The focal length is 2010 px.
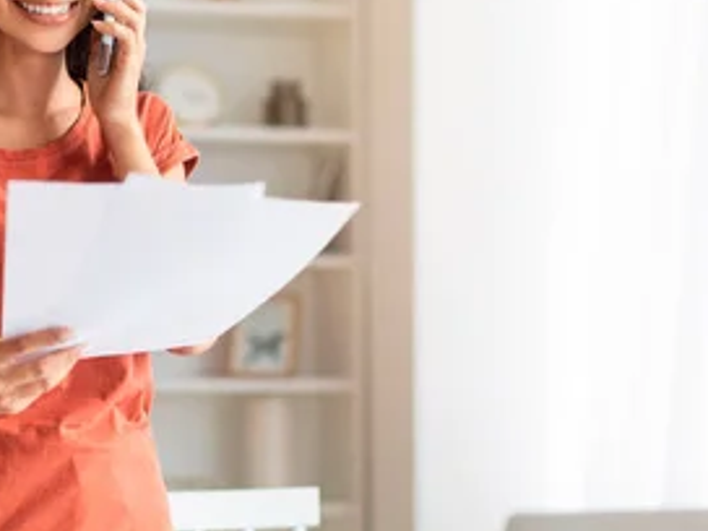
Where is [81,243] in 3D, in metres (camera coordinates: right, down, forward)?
(-0.21, -0.02, 1.54)

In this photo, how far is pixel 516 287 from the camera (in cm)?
395

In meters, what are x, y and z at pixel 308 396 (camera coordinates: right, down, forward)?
(-0.10, 0.29, 4.42)

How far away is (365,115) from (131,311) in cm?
261

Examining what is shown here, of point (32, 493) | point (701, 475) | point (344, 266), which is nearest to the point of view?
point (32, 493)

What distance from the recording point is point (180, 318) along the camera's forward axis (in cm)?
170

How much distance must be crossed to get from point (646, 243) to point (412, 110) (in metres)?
0.57

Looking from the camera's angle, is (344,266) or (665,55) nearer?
(665,55)

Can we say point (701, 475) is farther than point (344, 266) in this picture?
No

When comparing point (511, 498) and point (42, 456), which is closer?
point (42, 456)

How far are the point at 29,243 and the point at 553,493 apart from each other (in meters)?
2.52

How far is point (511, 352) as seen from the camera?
155 inches

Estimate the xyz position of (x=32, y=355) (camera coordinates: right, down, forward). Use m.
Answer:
(-0.26, 0.07, 1.64)

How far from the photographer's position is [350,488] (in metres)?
4.25

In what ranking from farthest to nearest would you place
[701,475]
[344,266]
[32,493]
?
1. [344,266]
2. [701,475]
3. [32,493]

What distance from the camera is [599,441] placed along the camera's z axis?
12.1 ft

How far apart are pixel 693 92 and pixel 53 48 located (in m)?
1.82

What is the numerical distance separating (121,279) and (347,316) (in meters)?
2.69

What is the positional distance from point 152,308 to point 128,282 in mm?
61

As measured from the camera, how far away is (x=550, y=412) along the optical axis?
12.9 ft

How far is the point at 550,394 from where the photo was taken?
3.94 metres

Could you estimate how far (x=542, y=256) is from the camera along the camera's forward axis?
3.95m

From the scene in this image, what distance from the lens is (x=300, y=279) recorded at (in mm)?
4420
